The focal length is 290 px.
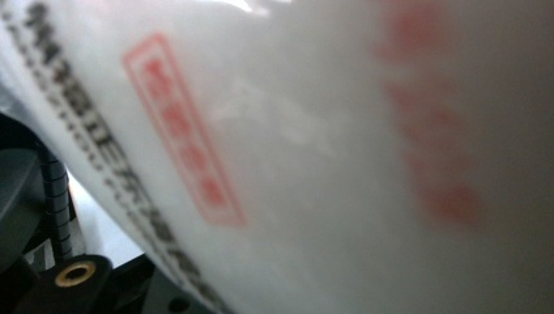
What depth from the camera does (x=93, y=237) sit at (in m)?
0.224

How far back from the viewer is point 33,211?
6.27 inches

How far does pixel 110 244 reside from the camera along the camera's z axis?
0.214 metres

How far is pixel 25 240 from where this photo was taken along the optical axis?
0.148m

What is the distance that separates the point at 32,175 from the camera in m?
0.163

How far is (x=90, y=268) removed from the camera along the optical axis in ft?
0.226

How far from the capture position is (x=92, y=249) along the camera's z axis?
0.217 metres
